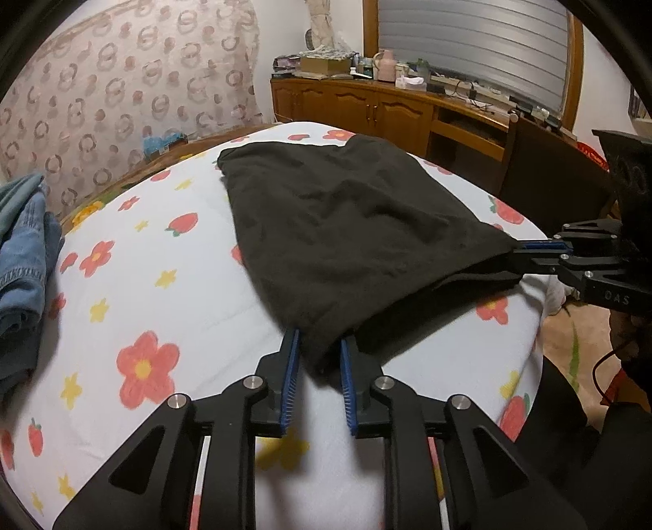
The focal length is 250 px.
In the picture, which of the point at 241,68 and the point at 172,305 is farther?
the point at 241,68

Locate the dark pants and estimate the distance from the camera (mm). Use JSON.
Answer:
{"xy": [346, 220], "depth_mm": 192}

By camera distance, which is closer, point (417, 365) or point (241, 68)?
point (417, 365)

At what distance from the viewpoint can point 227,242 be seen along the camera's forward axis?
7.74 inches

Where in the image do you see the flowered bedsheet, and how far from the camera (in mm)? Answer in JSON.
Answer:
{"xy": [135, 310], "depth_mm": 152}

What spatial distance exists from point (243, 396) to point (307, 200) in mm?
173

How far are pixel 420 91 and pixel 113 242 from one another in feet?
4.817

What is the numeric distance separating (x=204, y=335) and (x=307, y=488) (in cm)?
10.5

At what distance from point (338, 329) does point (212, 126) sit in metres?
2.062

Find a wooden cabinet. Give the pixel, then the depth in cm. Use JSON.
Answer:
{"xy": [367, 110], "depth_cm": 124.2}

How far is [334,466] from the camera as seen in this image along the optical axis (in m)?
0.092

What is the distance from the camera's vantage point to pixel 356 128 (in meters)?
1.383

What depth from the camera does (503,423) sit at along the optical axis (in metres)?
0.096

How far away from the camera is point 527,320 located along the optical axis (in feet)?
0.461

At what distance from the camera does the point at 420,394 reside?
11.6 cm

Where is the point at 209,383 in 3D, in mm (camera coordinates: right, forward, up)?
(-61, 122, -60)

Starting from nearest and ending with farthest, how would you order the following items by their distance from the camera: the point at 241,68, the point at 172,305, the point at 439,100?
the point at 172,305 < the point at 439,100 < the point at 241,68

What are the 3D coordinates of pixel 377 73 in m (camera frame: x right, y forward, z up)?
(0.381, 1.240, 1.321)

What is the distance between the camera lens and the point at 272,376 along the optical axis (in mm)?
85

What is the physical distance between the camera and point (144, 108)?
3.818 ft
